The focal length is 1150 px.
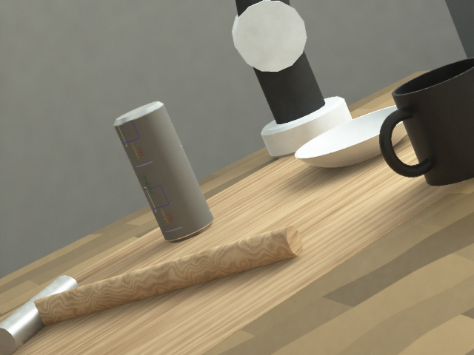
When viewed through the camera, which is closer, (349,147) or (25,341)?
(25,341)

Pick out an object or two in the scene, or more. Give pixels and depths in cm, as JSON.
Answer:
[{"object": "hammer", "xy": [144, 283], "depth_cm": 95.9}, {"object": "bowl", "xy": [349, 137], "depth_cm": 121.8}]

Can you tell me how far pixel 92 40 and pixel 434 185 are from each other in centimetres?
367.5

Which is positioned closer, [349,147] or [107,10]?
[349,147]

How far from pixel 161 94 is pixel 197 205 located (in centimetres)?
343.1

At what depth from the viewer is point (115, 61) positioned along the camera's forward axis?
4514mm

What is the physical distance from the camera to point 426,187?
3.104 feet

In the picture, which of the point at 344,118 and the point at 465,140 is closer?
the point at 465,140

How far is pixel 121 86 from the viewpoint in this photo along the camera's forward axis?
453.4 centimetres

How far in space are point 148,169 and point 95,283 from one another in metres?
0.162

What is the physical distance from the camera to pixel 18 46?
4525 millimetres

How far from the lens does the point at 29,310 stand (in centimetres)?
100.8

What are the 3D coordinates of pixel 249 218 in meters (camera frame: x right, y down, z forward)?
(0.012, 0.039, 1.105)

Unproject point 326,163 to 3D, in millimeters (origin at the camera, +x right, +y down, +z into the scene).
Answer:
(88, -13, 1129)

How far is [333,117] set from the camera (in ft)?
4.317

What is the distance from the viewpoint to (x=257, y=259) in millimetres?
909

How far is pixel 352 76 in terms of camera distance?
4469 mm

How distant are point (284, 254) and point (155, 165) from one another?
253 mm
